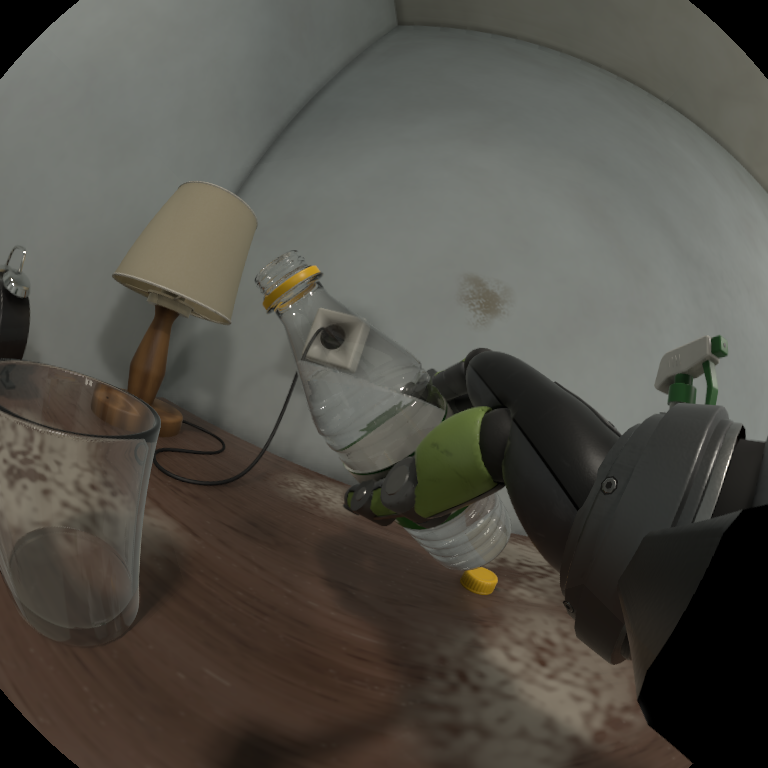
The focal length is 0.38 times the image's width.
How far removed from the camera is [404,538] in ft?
0.92

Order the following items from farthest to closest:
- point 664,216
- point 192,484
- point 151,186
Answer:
point 664,216 → point 151,186 → point 192,484

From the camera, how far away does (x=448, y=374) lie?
0.486ft

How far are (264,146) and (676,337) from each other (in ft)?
3.46

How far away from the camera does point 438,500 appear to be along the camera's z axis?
9.3 cm

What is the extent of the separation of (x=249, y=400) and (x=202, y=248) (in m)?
0.27

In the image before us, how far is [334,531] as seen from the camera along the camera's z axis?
9.77 inches

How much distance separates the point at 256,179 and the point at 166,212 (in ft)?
1.36

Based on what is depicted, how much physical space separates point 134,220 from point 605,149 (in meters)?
1.10

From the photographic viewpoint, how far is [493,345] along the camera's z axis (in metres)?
0.43

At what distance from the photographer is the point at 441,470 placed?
9.0cm

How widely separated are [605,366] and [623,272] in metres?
0.21

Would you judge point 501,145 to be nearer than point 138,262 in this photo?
No

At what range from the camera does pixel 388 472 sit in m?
0.13

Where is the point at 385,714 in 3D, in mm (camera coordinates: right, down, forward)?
(1, 136, 66)

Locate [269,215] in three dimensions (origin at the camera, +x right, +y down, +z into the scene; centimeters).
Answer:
(-24.1, -35.5, 52.1)

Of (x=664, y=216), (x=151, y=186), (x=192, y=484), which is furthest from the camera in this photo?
(x=664, y=216)

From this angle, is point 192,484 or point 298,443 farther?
point 298,443

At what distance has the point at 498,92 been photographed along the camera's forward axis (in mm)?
510

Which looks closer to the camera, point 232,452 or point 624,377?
point 232,452

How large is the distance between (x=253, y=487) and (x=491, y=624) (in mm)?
257

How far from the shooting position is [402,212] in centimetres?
48.1

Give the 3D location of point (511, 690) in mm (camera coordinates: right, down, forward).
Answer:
(66, 158, 82)
